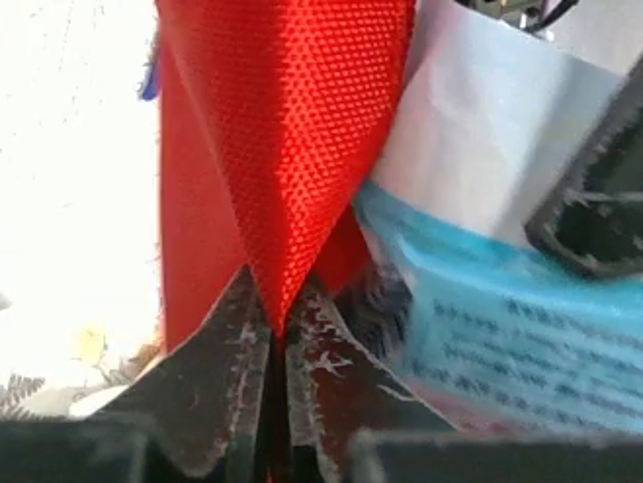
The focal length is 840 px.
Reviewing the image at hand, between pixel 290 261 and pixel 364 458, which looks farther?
pixel 290 261

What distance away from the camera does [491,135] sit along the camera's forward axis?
0.12 meters

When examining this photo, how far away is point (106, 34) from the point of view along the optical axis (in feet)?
1.24

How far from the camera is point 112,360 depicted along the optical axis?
1.237 ft

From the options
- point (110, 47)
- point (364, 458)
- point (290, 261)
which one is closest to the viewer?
point (364, 458)

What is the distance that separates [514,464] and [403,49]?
0.314 ft

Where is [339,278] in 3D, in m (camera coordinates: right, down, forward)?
(0.003, 0.006, 0.138)

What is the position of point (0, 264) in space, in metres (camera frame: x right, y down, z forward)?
(-0.117, 0.008, 0.304)

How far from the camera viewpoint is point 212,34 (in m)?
0.12

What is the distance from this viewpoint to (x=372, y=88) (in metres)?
0.12

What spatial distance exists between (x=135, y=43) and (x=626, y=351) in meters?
0.32

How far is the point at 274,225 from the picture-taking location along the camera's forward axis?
0.384ft

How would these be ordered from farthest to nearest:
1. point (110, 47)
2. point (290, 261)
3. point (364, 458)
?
1. point (110, 47)
2. point (290, 261)
3. point (364, 458)

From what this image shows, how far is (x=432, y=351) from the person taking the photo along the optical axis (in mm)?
132

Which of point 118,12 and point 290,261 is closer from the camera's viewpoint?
point 290,261

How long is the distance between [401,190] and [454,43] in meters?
0.02

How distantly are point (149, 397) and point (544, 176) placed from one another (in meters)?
0.06

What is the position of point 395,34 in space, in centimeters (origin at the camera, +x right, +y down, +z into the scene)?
(1.1, -3.0, 12.1)

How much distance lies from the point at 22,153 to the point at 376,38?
0.27 meters

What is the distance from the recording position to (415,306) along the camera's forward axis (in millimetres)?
129

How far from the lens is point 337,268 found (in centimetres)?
13.8
